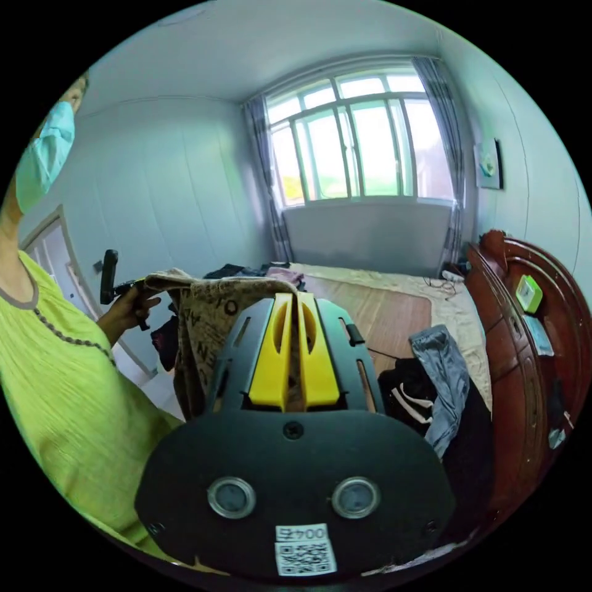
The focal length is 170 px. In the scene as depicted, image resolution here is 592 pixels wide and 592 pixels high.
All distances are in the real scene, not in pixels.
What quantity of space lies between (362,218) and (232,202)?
1943 millimetres

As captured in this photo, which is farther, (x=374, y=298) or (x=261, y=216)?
(x=261, y=216)

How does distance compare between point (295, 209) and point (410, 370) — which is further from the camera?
point (295, 209)

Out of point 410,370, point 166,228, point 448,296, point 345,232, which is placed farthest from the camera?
point 345,232

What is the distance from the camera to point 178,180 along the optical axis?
1558 millimetres

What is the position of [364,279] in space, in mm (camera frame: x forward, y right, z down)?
(1615, 651, -212)

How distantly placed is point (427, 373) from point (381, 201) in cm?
200.5

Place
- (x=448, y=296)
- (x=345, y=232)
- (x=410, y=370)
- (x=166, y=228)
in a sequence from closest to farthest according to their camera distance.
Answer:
(x=410, y=370) < (x=448, y=296) < (x=166, y=228) < (x=345, y=232)

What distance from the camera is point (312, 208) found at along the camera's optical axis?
2410 millimetres

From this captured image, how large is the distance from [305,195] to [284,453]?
2929 millimetres

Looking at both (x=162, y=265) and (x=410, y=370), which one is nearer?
(x=410, y=370)

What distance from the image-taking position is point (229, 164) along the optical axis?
1.999 metres

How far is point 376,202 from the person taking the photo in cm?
184.1

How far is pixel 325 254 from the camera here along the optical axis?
270.8 cm

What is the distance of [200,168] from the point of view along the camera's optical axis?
1.702m

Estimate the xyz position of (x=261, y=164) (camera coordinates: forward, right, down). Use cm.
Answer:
(226.2, -58.7, -222.6)

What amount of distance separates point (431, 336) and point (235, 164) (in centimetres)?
315.7

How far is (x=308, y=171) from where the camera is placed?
2215 millimetres

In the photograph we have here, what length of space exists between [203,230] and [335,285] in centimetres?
195.8

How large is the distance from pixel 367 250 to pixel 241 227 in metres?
1.993

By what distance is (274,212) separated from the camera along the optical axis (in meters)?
2.758

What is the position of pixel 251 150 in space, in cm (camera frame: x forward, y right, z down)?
(215.8, -77.1, -249.0)

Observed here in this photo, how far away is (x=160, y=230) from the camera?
162.9cm
